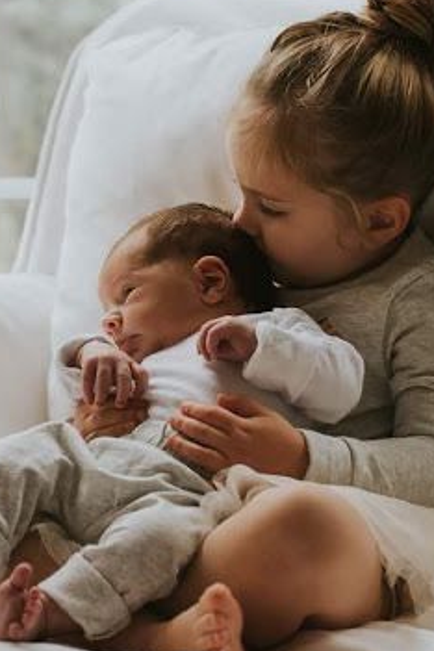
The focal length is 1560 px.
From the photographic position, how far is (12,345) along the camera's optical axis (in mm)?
1791

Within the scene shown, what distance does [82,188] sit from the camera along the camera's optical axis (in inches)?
69.9

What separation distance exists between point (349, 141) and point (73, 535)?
0.44 metres

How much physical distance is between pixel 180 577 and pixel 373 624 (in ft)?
0.52

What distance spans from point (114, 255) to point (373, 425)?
0.31m

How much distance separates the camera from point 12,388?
1775 mm

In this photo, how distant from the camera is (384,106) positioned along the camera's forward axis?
4.67ft

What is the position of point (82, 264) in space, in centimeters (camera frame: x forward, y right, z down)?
(173, -15, -7)

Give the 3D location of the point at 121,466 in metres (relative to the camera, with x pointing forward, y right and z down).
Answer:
(1.34, -0.08, 0.12)

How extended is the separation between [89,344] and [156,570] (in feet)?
1.27

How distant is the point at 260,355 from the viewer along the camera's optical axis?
1361 mm

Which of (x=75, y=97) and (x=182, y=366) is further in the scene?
(x=75, y=97)

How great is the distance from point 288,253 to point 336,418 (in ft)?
0.61

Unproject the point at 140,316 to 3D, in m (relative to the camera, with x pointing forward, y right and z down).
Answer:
(1.49, -0.07, -0.01)

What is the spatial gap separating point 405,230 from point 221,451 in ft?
1.01

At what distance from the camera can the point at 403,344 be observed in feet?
4.65

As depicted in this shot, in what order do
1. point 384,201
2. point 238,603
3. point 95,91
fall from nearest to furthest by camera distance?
point 238,603 → point 384,201 → point 95,91

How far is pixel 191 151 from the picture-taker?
1.66 m

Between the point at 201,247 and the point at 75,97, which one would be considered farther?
the point at 75,97

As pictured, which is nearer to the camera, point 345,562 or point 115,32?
point 345,562

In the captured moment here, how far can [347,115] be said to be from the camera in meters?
1.42

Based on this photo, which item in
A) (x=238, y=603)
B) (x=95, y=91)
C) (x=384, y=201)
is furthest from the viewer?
(x=95, y=91)

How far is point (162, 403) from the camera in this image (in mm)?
1431
